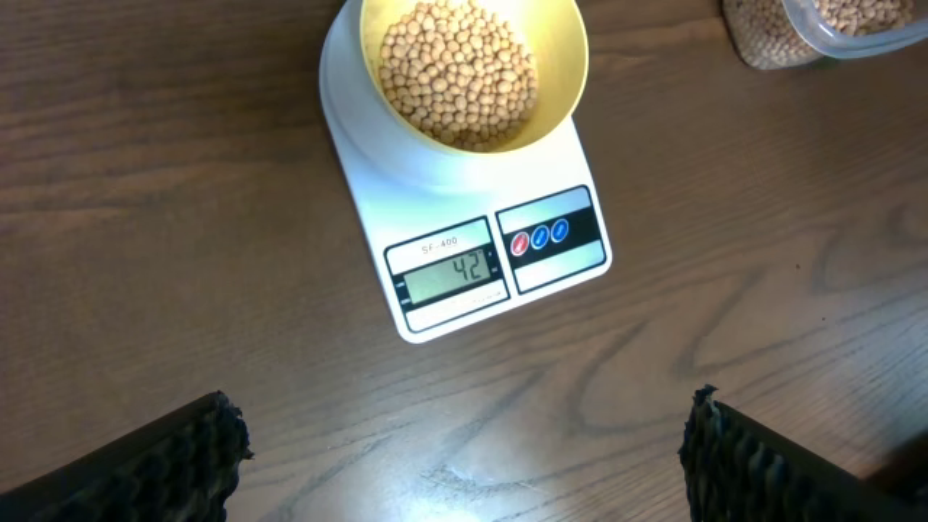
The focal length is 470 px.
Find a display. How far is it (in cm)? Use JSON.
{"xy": [456, 273], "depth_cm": 29.1}
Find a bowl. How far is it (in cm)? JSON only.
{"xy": [556, 23], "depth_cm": 26.2}
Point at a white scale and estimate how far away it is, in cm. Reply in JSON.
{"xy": [485, 226], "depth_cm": 29.4}
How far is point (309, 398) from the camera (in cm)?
28.4
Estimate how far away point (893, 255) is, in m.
0.396
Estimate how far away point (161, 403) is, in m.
0.265
